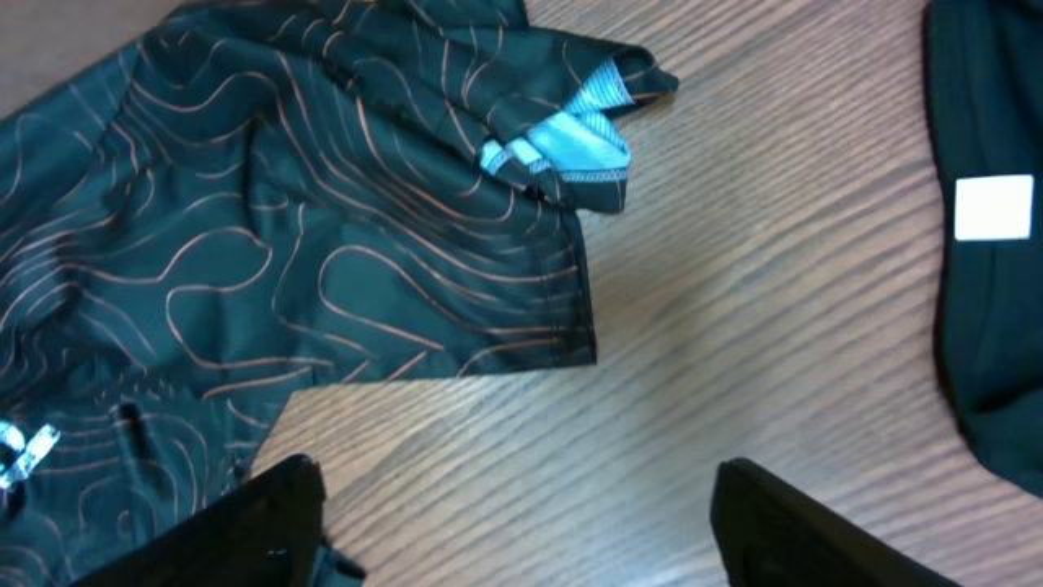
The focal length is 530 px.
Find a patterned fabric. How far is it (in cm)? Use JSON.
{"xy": [269, 243], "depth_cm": 27.5}
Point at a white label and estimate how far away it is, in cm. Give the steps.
Position in the image: (994, 198)
Edge pixels: (994, 176), (994, 240)
Span in pixels = 240 - 176 = 64 px
Real span ~ 2.7 cm
Depth = focal length * real span / span in pixels = 530 * 2.7 / 64 = 22.4 cm
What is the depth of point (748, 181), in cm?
24.8
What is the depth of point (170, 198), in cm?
27.2
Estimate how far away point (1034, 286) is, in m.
0.227
